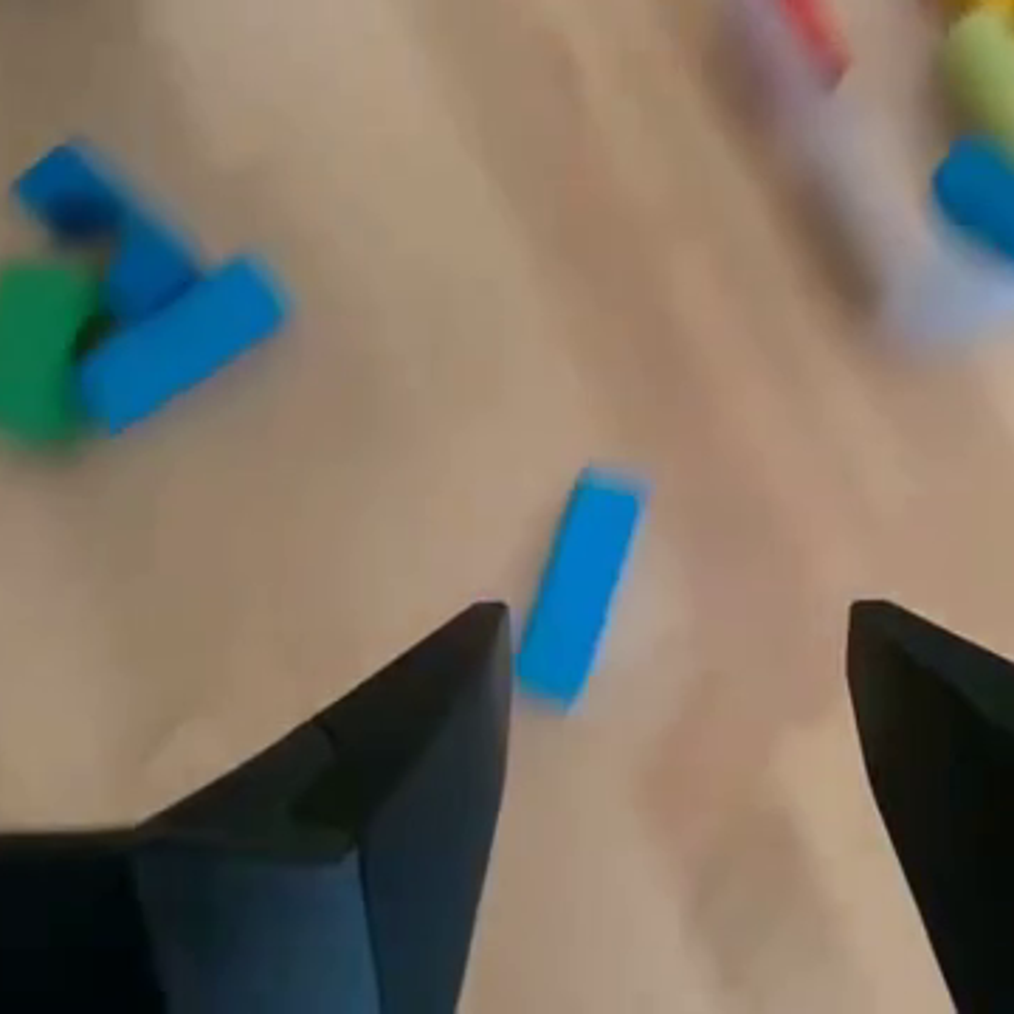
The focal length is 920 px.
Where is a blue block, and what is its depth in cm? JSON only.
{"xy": [561, 643], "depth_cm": 30.1}
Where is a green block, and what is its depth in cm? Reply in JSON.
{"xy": [15, 381], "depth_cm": 29.9}
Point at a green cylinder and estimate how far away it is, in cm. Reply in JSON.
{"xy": [998, 83], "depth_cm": 32.9}
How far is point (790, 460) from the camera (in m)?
0.33
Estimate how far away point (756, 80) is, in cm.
36.5
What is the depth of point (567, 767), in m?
0.31
